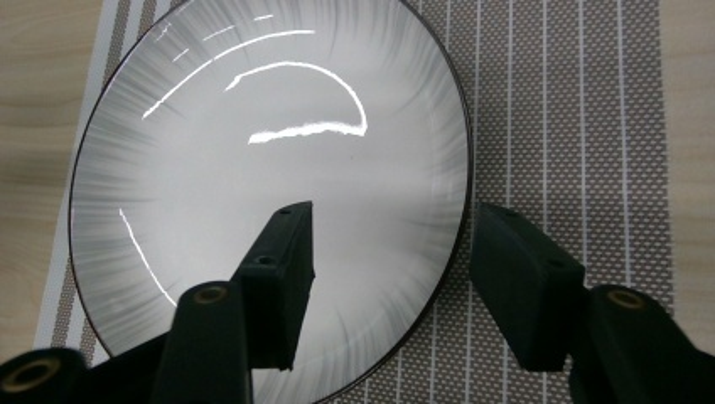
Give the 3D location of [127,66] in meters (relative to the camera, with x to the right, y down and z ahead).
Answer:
(-0.111, -0.065, 0.176)

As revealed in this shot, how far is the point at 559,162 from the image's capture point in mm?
134

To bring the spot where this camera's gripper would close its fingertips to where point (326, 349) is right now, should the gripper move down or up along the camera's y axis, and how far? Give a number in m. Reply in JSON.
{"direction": "down", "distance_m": 0.049}

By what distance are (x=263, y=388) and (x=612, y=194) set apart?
14.2cm

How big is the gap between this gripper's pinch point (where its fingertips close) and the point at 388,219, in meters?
0.034

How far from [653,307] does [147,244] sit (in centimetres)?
19.2

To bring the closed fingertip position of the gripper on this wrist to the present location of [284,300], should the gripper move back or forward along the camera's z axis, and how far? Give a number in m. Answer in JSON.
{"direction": "back", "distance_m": 0.041}

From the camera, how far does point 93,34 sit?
24.0 centimetres

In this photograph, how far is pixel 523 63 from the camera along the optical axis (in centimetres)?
14.5

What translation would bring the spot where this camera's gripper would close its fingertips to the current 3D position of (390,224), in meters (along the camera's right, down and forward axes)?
(0.004, 0.003, 0.032)

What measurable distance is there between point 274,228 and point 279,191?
0.083 m

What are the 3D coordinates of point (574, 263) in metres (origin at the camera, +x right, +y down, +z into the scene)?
(0.041, 0.012, 0.069)

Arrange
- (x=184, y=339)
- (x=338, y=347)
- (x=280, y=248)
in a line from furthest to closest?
(x=338, y=347) > (x=280, y=248) > (x=184, y=339)

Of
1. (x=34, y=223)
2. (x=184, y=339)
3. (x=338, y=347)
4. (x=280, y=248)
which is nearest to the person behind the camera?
(x=184, y=339)

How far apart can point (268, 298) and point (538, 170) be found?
11.1 cm

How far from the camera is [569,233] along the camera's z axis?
129 mm

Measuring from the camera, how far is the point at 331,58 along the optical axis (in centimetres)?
16.5

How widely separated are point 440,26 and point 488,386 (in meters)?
0.146

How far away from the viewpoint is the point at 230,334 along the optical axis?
2.28 inches

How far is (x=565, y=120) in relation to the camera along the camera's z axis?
0.136m

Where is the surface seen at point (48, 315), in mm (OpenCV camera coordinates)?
(-178, 66, 210)

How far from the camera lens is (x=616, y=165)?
0.128 metres

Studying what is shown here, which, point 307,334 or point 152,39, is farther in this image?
point 152,39

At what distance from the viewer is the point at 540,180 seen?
135mm

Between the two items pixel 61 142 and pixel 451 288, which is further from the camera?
pixel 61 142

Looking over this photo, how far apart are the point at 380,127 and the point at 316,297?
0.247 ft
